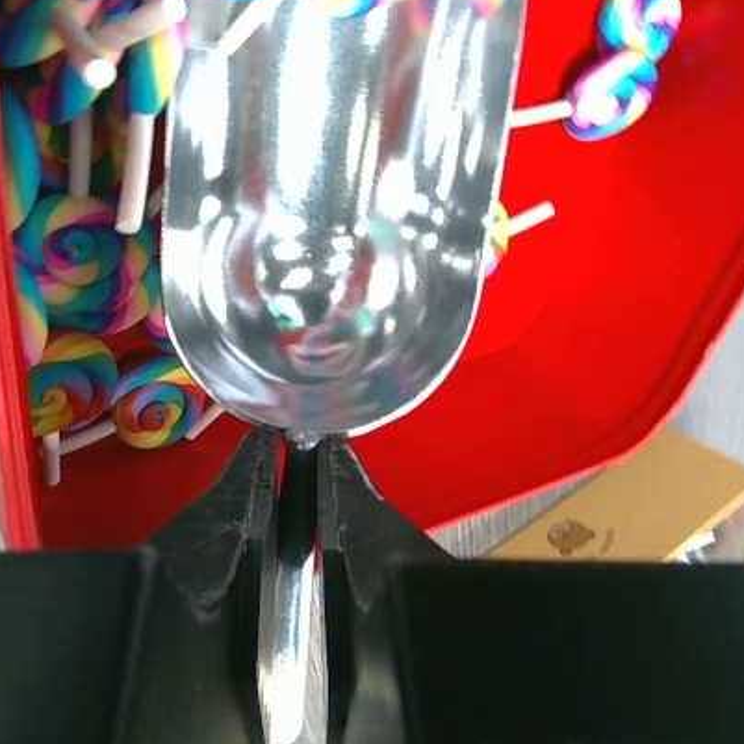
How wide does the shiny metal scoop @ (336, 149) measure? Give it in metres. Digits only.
0.059
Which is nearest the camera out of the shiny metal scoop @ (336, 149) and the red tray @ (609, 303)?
shiny metal scoop
